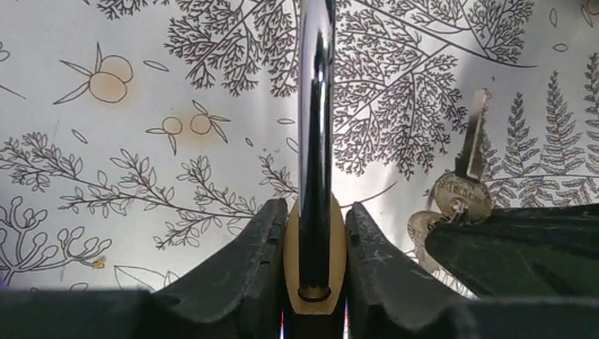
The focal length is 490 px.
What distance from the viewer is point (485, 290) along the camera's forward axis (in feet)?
0.504

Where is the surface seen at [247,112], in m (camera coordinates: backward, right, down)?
(-0.163, -0.017, -0.019)

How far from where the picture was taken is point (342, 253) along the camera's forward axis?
0.355 feet

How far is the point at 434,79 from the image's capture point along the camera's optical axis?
0.175 metres

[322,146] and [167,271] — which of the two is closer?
[322,146]

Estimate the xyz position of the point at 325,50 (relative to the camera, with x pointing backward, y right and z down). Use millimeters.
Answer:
(-85, 5, -21)

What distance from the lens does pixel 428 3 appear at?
166mm

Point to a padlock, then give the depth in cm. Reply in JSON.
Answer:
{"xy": [315, 261], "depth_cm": 10.0}

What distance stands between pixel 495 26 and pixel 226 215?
0.120 meters

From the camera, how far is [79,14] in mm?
144

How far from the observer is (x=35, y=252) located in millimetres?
160

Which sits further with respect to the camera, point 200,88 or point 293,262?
point 200,88

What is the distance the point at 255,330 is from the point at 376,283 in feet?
0.071

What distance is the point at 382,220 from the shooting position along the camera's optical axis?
0.185m

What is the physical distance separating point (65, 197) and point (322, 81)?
108 millimetres

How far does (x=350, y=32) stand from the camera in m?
0.163

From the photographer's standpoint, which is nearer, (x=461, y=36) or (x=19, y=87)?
(x=19, y=87)

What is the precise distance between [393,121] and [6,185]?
0.128m
